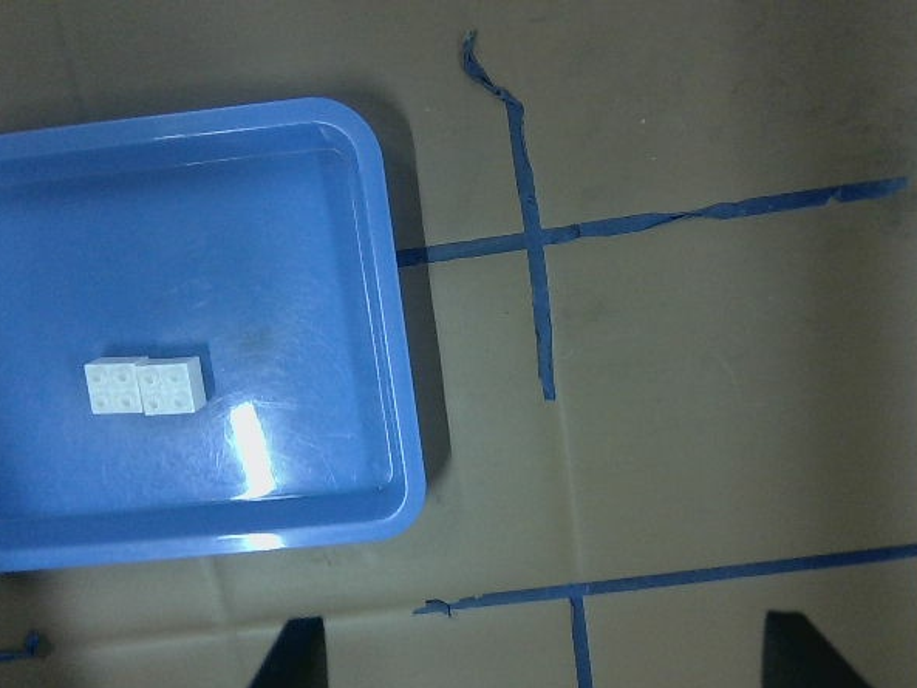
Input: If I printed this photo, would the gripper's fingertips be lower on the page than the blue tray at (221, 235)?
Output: Yes.
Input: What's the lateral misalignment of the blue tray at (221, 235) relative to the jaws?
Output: It's 17.4 centimeters left.
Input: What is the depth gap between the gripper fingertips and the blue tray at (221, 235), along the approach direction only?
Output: Roughly 29.1 centimeters.
